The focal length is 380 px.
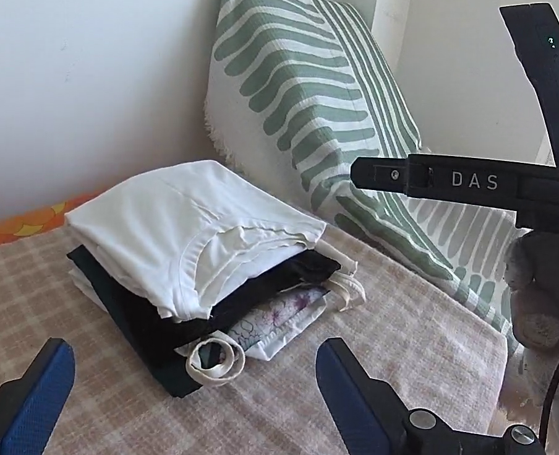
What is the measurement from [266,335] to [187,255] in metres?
0.11

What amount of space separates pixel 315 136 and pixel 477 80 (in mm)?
858

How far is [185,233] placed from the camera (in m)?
0.37

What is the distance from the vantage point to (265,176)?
0.73 meters

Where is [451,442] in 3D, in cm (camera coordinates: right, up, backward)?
(4.1, -4.6, -6.9)

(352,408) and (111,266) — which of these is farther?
(111,266)

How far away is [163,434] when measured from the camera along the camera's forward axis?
0.887ft

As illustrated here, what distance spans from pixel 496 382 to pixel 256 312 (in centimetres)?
34.5

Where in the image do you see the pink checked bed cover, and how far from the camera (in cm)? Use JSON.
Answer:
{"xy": [140, 449], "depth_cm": 25.3}

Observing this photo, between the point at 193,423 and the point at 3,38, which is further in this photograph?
the point at 3,38

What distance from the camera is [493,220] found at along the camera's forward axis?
903 mm

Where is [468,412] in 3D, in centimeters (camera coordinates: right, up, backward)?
(23.2, -20.5, -36.6)

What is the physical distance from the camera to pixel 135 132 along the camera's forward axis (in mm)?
664

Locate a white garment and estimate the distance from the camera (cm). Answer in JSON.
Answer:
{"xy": [196, 226], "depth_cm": 37.7}

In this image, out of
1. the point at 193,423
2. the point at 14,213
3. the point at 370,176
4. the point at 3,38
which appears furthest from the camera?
the point at 14,213

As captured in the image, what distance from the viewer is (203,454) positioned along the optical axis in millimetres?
265

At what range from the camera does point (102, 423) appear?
261 millimetres

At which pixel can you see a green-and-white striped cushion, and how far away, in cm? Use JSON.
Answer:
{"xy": [315, 90], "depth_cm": 70.8}

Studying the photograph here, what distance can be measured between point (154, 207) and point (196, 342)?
15.5 centimetres

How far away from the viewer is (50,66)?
0.47m
